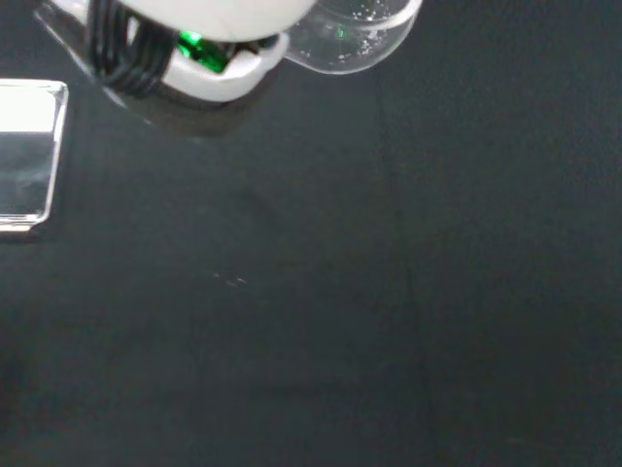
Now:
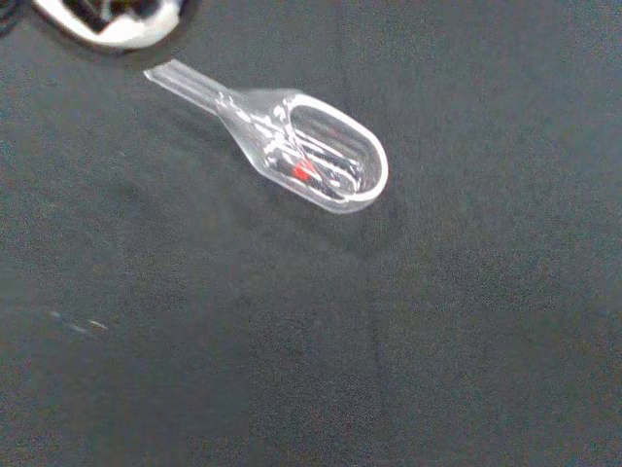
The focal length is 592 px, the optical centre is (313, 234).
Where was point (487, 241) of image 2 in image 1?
[488, 218]
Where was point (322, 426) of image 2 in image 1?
[383, 339]
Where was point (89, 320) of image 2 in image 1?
[236, 278]
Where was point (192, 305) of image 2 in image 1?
[297, 268]
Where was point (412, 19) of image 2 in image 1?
[433, 55]
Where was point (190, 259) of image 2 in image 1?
[293, 238]
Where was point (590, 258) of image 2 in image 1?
[560, 227]
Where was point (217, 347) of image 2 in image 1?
[315, 293]
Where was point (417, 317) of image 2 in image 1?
[441, 271]
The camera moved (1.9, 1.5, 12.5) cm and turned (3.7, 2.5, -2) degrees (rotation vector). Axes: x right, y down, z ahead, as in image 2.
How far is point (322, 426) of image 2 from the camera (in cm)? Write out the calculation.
Same point in image 1: (383, 339)
Lens distortion: small
Corrected for the turn = (383, 339) rotated by (-3.7, -2.5, 2) degrees = (353, 380)
Parallax in y = 380 - 426 = -46 px
Pixels from centre = 380 - 234 = 146 px
Depth = (focal length * move down - pixels from centre * move ahead) / parallax = (592 * 1.5 - 146 * 12.5) / (-46) = (888 - 1825) / (-46) = -937 / (-46) = 20.4 cm
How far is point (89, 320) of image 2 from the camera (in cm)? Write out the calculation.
Same point in image 1: (236, 278)
Lens distortion: small
Corrected for the turn = (236, 278) rotated by (-3.7, -2.5, 2) degrees = (207, 314)
Parallax in x = 207 - 89 = 118 px
Pixels from centre = 207 - 313 = -106 px
Depth = (focal length * move right - pixels from centre * move ahead) / parallax = (592 * 1.9 - (-106) * 12.5) / 118 = (1124.8 - (-1325)) / 118 = 2449.8 / 118 = 20.8 cm
